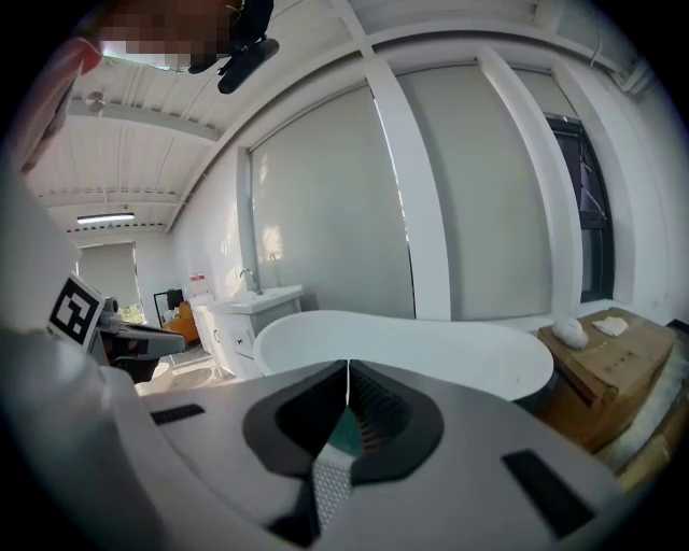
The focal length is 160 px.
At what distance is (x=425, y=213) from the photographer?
848 mm

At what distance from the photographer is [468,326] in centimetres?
74.9

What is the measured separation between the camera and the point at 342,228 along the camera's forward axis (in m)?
1.208

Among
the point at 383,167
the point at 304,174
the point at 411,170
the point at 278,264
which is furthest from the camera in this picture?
the point at 278,264

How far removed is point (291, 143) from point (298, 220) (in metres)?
0.818

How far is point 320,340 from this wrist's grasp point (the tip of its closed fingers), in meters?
0.919

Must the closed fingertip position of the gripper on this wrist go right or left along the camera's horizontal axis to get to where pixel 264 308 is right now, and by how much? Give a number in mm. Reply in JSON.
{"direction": "left", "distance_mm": 484}

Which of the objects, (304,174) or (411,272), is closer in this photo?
(411,272)

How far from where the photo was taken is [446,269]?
83.9cm

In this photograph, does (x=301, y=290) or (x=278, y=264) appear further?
(x=278, y=264)

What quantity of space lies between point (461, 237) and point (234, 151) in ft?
8.130

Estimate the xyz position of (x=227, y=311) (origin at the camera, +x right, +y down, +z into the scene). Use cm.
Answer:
(-79.3, 21.1, 93.4)

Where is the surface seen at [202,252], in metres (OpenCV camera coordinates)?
(-2.168, -0.414, 1.971)

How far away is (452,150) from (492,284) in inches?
36.30

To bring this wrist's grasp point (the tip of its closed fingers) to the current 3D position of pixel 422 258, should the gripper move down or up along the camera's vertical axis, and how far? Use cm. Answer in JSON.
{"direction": "up", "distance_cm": 17.5}

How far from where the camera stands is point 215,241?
1740 mm

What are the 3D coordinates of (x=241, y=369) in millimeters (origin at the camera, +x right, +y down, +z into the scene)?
(-812, 692, 1037)

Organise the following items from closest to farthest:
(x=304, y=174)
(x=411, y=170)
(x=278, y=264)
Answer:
1. (x=411, y=170)
2. (x=304, y=174)
3. (x=278, y=264)

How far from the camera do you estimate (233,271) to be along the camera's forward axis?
5.316 ft

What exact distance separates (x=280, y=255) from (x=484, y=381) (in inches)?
69.46

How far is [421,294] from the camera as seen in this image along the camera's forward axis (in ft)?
3.028

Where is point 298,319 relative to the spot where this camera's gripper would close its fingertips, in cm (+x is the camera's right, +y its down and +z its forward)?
(-28.9, 18.8, 85.7)

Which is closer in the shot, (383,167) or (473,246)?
(473,246)

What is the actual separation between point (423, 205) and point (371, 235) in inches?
15.98

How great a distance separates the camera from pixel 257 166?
1485 millimetres

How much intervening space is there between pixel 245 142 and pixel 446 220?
225.0cm

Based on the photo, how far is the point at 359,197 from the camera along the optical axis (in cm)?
112.1
